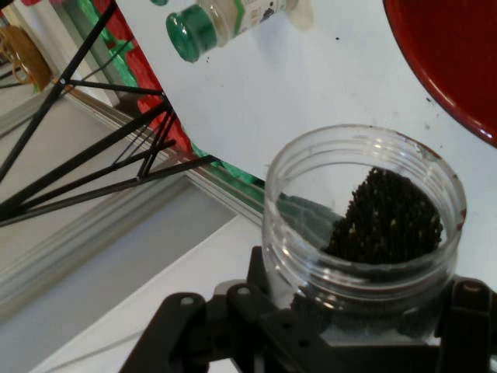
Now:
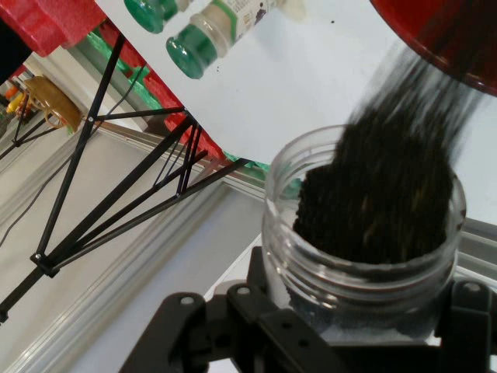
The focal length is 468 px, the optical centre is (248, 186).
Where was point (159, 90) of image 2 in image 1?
[140, 68]
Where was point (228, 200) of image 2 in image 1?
[187, 195]
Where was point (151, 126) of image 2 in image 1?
[122, 103]
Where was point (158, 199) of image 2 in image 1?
[115, 178]
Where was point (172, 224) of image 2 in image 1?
[124, 206]
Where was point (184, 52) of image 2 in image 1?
[184, 31]
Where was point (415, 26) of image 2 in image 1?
[429, 57]
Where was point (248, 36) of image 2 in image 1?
[249, 33]
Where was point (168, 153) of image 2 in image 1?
[134, 135]
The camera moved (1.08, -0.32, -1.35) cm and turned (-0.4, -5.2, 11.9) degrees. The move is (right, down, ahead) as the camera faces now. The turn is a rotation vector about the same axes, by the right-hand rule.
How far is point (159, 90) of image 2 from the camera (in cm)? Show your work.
Match in image 1: (140, 68)
Lens distortion: small
Corrected for the turn = (140, 68) rotated by (0.4, 5.2, -11.9) degrees = (162, 87)
Disparity in x = 162 - 159 = 3 px, too small to triangulate
Depth: about 112.8 cm
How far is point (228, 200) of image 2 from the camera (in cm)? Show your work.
Match in image 1: (187, 195)
Lens distortion: small
Corrected for the turn = (187, 195) rotated by (0.4, 5.2, -11.9) degrees = (232, 200)
Disparity in x = 232 - 228 = 4 px, too small to triangulate
Depth: about 121.1 cm
